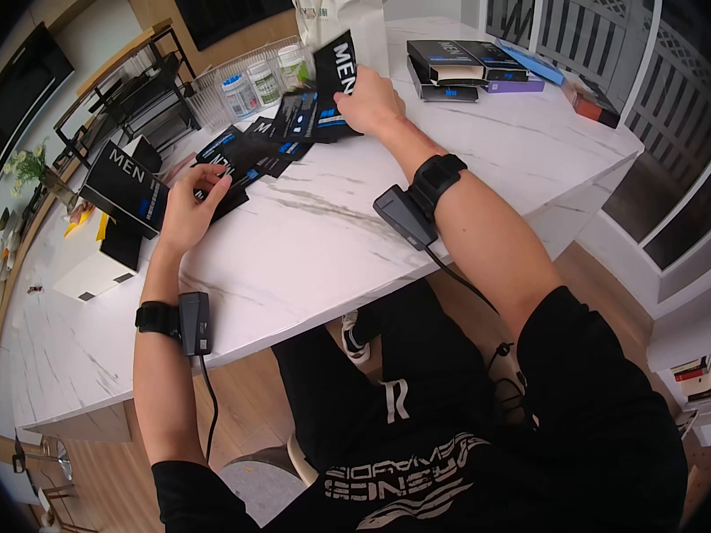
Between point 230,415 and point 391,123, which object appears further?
point 230,415

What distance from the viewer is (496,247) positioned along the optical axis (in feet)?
0.742

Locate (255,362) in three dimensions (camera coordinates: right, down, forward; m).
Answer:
(-0.425, 0.408, 1.067)

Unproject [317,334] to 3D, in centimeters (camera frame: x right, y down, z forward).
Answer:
(-8.8, 15.7, 61.7)

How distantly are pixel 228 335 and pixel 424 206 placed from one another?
0.255m

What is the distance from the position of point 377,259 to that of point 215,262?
0.208 meters

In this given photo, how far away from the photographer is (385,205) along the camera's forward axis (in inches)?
10.60

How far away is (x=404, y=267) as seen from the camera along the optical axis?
28.7cm

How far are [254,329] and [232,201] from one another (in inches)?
7.66

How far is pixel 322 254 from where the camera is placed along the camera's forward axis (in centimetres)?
30.7

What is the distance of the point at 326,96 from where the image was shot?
0.349 m

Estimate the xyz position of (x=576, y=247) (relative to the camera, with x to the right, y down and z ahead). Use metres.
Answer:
(1.054, -0.089, 0.993)

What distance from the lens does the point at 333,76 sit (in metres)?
0.325

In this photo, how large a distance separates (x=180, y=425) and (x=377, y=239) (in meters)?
0.320

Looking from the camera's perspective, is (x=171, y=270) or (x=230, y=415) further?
(x=230, y=415)

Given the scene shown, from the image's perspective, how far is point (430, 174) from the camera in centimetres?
24.6

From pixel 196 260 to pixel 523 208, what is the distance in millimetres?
436

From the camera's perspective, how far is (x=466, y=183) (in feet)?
0.785

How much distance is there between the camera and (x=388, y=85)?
28.2 cm

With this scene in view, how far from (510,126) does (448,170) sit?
25.0 cm
